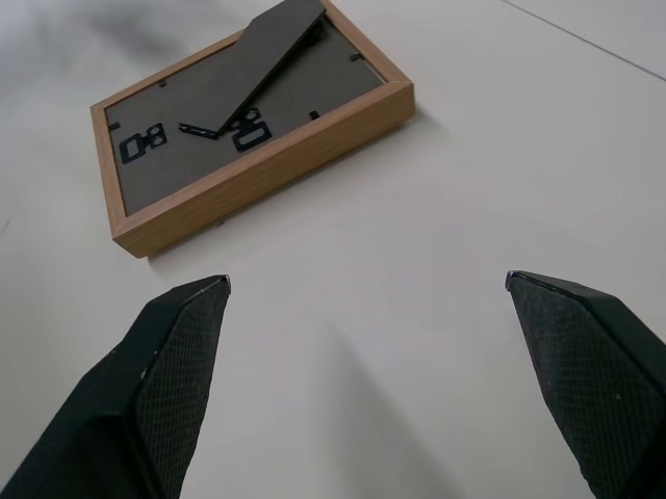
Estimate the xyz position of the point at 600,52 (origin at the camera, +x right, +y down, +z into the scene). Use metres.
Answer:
(0.146, -0.105, 0.216)

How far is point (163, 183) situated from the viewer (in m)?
0.211

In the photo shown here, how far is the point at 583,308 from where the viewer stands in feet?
0.237

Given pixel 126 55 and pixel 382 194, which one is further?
pixel 126 55

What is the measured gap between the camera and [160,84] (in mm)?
254

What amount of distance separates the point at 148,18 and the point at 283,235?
271 mm

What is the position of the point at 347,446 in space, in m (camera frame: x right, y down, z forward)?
(0.007, 0.071, 0.146)

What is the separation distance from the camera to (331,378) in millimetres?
159

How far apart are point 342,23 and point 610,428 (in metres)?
0.236

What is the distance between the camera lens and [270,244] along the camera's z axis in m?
0.204

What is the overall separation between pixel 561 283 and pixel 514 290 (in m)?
0.015

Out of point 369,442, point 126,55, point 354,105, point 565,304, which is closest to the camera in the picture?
point 565,304

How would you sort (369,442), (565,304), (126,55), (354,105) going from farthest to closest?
(126,55)
(354,105)
(369,442)
(565,304)

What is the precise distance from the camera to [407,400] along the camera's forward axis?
0.149m

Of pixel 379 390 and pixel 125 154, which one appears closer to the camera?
pixel 379 390

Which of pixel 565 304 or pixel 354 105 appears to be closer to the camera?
pixel 565 304

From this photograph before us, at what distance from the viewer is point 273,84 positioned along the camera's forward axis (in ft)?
0.743

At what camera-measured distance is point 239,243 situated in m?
0.209

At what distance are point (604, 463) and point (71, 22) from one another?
48.9cm

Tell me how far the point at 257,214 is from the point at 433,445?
136 millimetres

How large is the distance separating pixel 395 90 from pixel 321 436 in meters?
0.157

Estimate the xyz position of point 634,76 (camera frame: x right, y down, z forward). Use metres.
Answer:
(0.154, -0.087, 0.203)

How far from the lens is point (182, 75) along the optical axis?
254 mm
